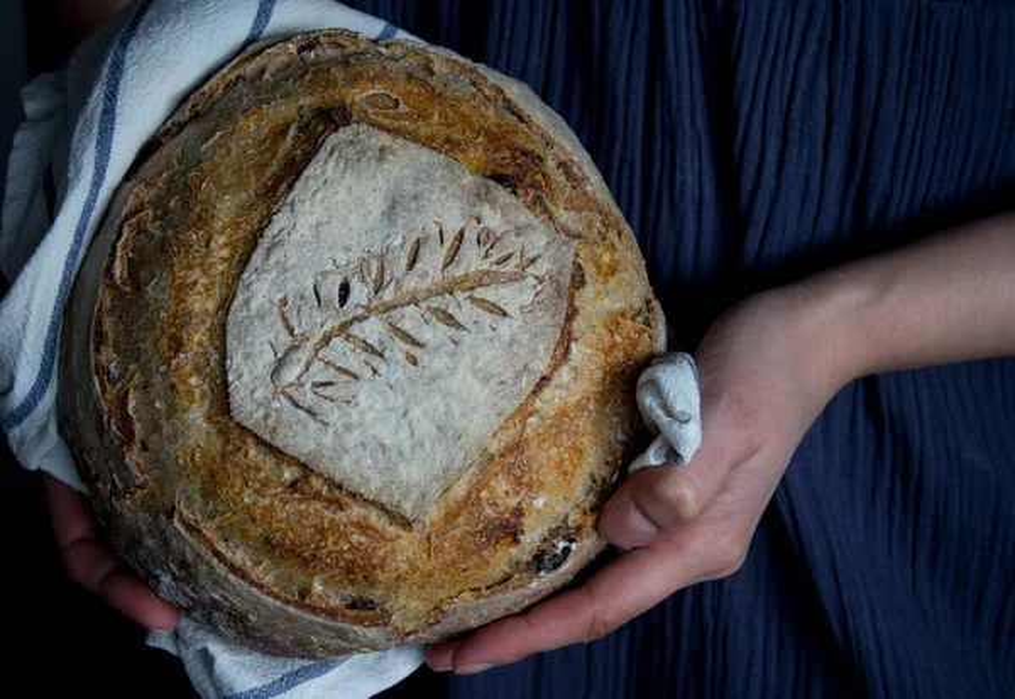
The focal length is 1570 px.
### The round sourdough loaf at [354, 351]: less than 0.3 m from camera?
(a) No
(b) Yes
a

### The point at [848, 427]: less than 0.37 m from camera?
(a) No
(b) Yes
a

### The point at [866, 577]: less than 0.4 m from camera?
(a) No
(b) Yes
a

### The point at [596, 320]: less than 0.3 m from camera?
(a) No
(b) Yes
a

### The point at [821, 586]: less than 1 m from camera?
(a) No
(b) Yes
b

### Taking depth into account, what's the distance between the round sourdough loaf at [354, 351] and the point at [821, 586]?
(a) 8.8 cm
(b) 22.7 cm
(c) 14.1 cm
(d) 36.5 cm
b

